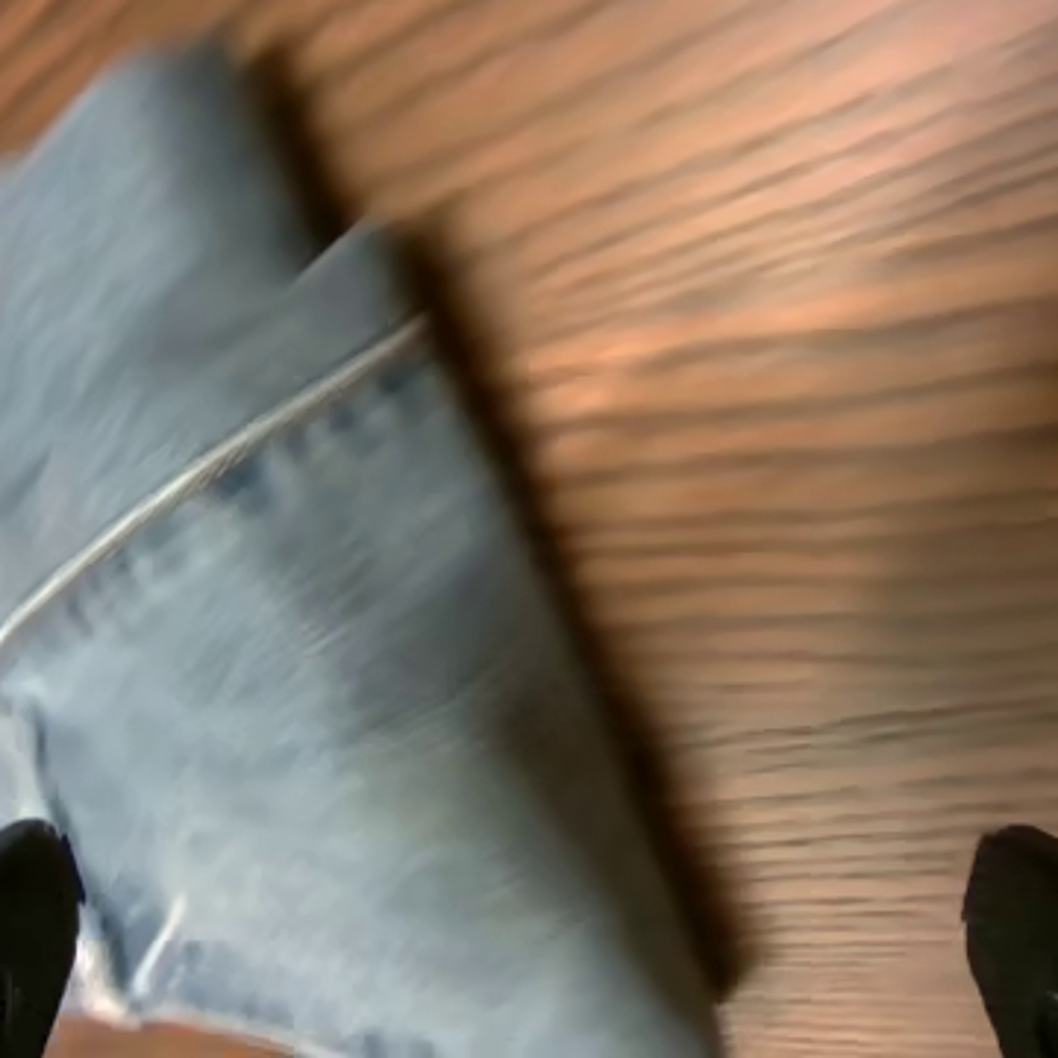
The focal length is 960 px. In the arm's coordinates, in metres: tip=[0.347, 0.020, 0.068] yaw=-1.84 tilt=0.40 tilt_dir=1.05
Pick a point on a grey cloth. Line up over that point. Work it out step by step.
Grey cloth: pixel (54, 636)
Where the gripper would land: (696, 589)
Offset right in the picture ≈ -0.135 m
Offset up in the picture ≈ -0.026 m
Picture right, in the arm's axes = (cos(yaw), sin(yaw)) = (cos(-1.84), sin(-1.84)) = (-0.266, -0.964)
Picture up, in the arm's axes = (-sin(yaw), cos(yaw)) = (0.964, -0.266)
Move = offset right × picture right + offset up × picture up = -0.135 × (-0.266, -0.964) + (-0.026) × (0.964, -0.266) = (0.011, 0.137) m
New position = tip + move = (0.347, 0.020) + (0.011, 0.137) = (0.358, 0.157) m
Distance to move = √(0.011² + 0.137²) = 0.137 m
Lined up to begin with (within 0.02 m)? 0.137 ≥ 0.02, so no
